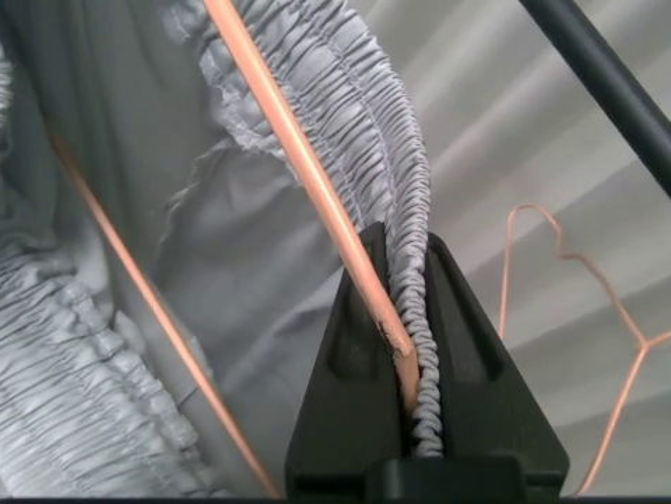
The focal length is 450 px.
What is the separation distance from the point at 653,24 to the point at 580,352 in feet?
2.08

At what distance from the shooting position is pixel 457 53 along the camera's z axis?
1.04 meters

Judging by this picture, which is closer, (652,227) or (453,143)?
(652,227)

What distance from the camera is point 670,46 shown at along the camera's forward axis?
74.7cm

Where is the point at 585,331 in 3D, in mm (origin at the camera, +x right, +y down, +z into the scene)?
(521, 165, 914)

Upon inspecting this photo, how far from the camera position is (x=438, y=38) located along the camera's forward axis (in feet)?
3.52

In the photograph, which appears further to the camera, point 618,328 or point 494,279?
point 494,279

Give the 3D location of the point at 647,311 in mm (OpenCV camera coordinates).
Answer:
(594, 113, 823)

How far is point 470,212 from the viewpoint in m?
1.10

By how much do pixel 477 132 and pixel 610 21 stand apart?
328mm

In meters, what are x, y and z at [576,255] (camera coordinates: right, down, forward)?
(0.497, 0.007, 0.906)

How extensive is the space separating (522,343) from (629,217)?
1.176ft

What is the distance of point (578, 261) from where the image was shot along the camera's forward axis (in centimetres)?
91.1

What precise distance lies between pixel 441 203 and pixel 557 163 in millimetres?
297

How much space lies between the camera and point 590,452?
0.96 meters

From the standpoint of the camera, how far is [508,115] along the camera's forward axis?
0.97 m

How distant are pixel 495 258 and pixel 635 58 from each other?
480 millimetres

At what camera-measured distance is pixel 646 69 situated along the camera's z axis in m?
0.78

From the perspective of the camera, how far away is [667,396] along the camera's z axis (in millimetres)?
824

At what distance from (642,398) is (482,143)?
24.62 inches
